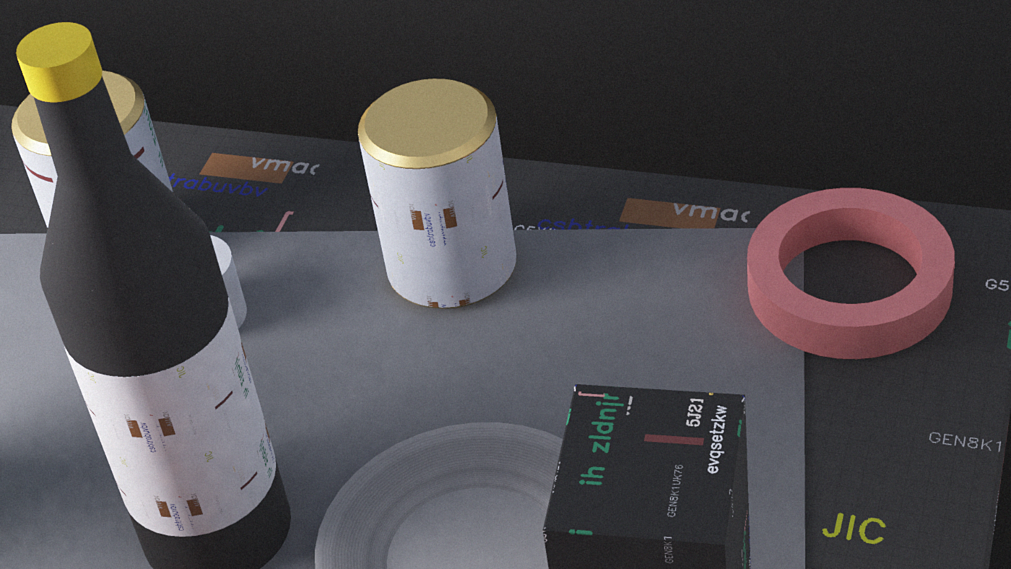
How far away does the bottle at (x=149, y=330) sit from the point where this was shot? Reply in plain English. Answer: Approximately 804 millimeters.
Find the distance between the bottle at (x=149, y=330) and the can at (x=439, y=192). Reply in plain English. Answer: Estimated: 226 millimeters.
Quick check: how far is the spot at (x=435, y=180) from the spot at (x=368, y=23)? Reply in plain English. Answer: Best guess: 498 millimeters.
Compare the spot at (x=368, y=23) with the spot at (x=435, y=180): which one is closer to the camera? Reply in plain English. Answer: Going with the spot at (x=435, y=180).
